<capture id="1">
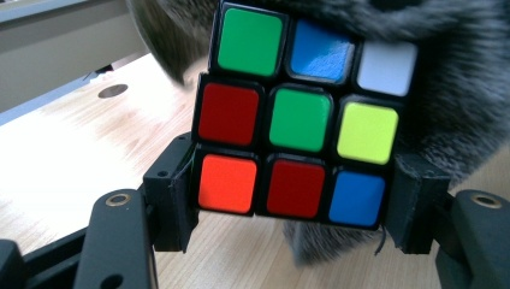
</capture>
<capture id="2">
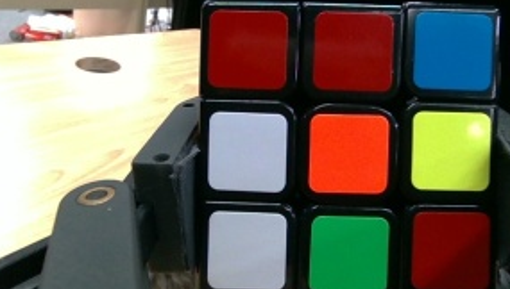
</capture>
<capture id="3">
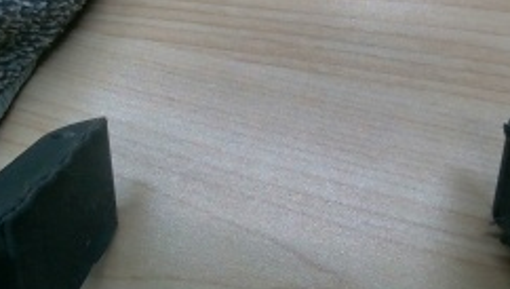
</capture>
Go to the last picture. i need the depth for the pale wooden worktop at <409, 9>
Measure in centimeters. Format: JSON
{"result_cm": 12.5}

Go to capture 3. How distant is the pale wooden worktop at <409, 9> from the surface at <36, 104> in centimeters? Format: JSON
{"result_cm": 10.2}

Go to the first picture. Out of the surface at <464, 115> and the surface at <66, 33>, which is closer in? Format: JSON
{"result": "surface at <464, 115>"}

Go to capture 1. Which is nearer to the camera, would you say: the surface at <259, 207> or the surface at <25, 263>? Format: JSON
{"result": "surface at <25, 263>"}

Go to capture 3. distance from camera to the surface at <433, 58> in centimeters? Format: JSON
{"result_cm": 11.8}

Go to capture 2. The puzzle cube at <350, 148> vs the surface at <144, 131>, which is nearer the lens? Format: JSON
{"result": "puzzle cube at <350, 148>"}

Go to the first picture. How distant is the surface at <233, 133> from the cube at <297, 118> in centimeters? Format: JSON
{"result_cm": 2.0}

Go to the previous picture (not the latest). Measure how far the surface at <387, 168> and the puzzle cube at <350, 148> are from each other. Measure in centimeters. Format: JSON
{"result_cm": 0.9}

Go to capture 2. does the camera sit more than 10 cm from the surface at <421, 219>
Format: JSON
{"result": false}

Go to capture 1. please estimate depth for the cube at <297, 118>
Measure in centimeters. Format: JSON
{"result_cm": 7.7}

